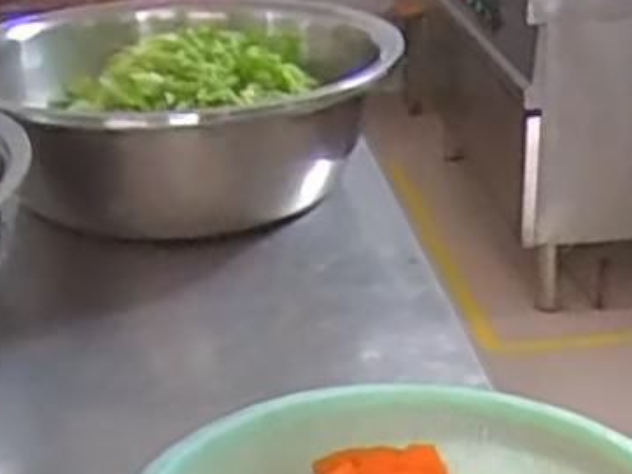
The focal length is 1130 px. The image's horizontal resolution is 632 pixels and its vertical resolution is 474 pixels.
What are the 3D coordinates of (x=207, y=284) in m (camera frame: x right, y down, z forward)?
(-0.116, 0.050, 1.199)

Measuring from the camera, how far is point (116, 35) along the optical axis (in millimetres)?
1596

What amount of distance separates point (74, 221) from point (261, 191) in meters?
0.213

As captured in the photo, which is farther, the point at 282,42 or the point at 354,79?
the point at 282,42

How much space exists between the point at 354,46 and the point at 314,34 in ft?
0.357

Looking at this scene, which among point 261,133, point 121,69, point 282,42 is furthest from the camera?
point 282,42

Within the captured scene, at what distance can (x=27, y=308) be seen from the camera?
1152 mm

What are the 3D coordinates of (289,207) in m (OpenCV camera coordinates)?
(-0.031, -0.035, 1.335)

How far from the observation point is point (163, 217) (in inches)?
49.17

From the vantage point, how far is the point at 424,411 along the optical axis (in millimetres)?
773

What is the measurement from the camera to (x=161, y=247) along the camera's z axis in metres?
1.263

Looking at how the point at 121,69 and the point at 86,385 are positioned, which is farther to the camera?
the point at 121,69

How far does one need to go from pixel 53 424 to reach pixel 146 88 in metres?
0.448

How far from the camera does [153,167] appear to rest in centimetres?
117.2

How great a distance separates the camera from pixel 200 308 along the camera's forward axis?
3.746ft

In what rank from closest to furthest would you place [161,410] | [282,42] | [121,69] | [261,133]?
[161,410], [261,133], [121,69], [282,42]

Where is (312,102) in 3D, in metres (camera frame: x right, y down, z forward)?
(-0.004, -0.147, 1.232)

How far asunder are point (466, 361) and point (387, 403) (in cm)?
30.1

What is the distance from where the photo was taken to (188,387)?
1.082 m

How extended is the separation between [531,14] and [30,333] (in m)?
1.639

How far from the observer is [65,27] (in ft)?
4.807

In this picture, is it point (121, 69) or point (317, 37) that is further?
point (317, 37)

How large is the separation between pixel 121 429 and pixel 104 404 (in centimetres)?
4.0
